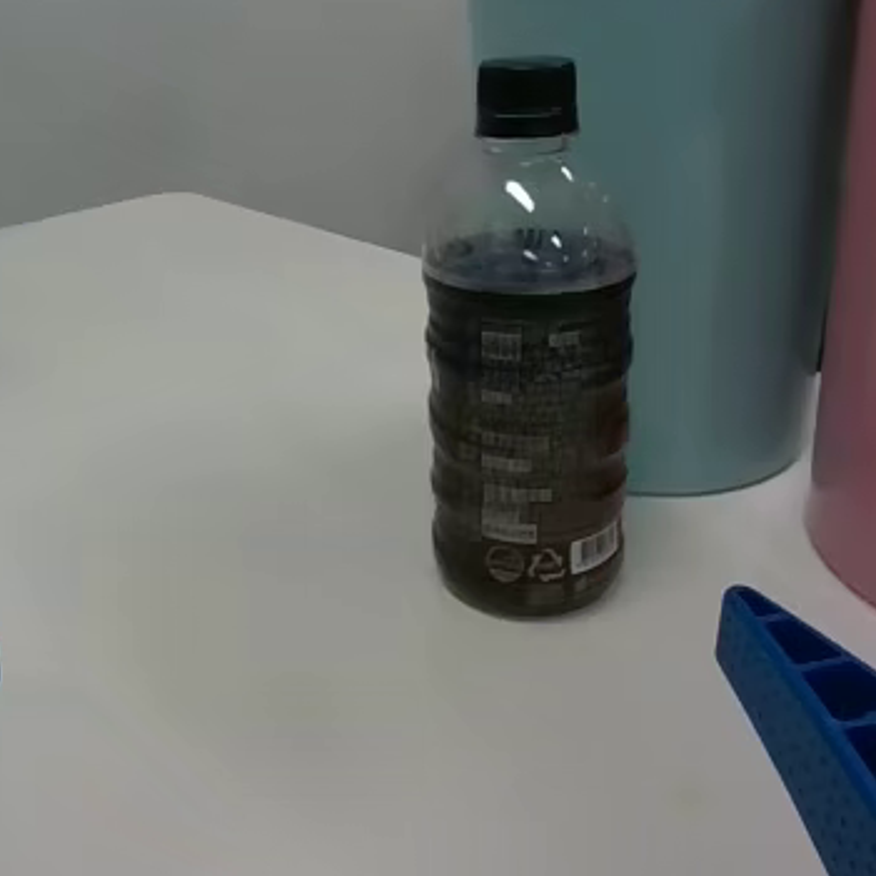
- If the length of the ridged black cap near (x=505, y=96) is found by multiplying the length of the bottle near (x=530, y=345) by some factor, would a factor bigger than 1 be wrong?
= yes
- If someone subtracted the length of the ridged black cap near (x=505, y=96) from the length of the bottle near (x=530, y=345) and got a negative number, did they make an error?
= yes
